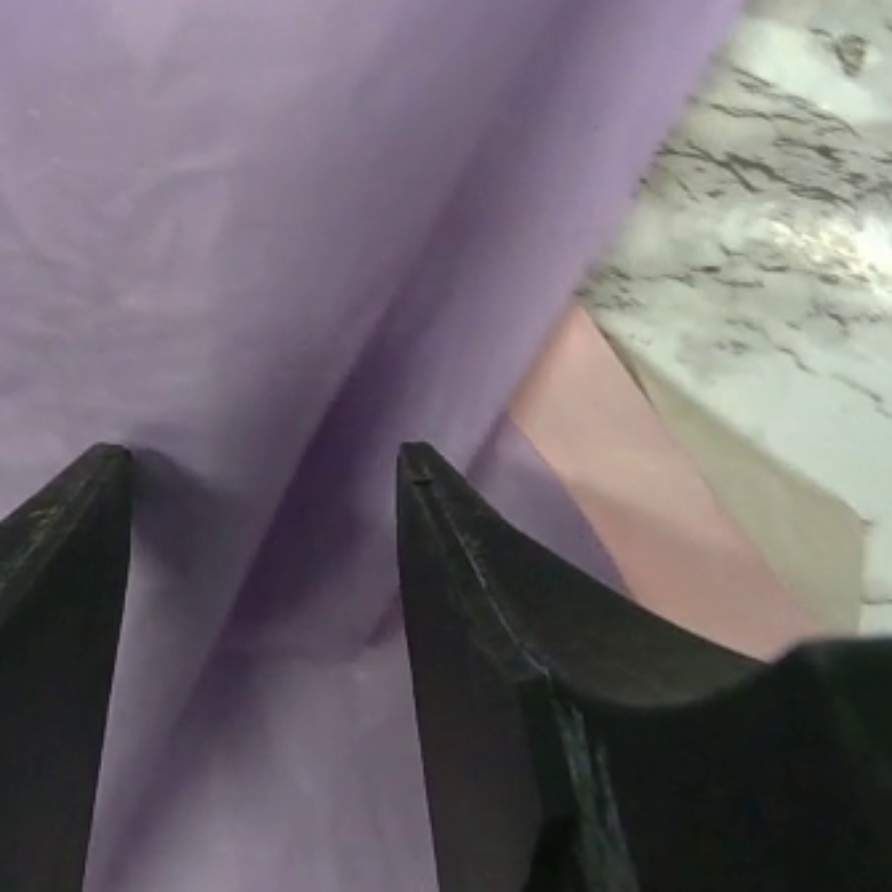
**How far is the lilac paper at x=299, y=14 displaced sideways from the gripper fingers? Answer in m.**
Roughly 0.006 m to the right for the lilac paper.

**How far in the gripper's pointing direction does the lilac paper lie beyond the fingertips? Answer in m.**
The lilac paper: 0.034 m.

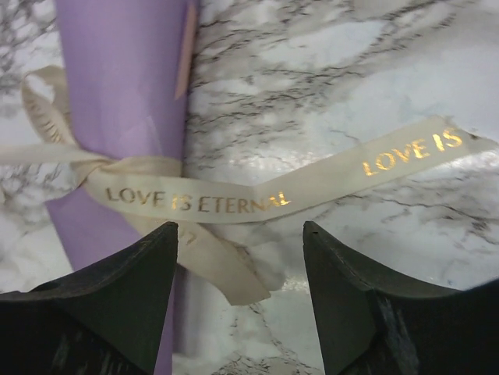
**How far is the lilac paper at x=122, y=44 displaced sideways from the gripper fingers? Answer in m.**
Roughly 0.066 m to the left for the lilac paper.

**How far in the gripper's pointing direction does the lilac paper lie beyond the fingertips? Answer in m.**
The lilac paper: 0.091 m.

